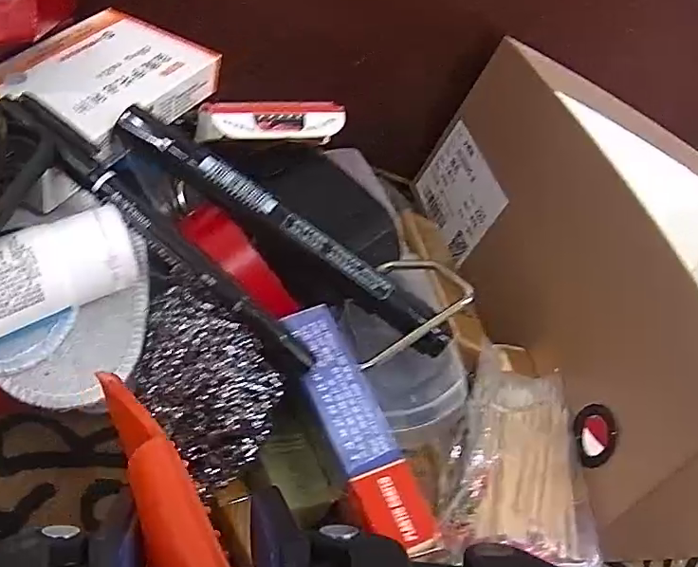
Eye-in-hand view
pixel 0,472 → the brown cardboard box at 649,307 length	242 mm.
depth to the brown cardboard box at 649,307	263 mm.
depth reading for pixel 510,188	355 mm.
more distant: pixel 362,343 or pixel 0,472	Pixel 362,343.
pixel 355,363 depth (from camera)	222 mm.
range to pixel 383,14	379 mm.
measured depth of pixel 608,179	296 mm.
pixel 346,73 observed depth	398 mm.
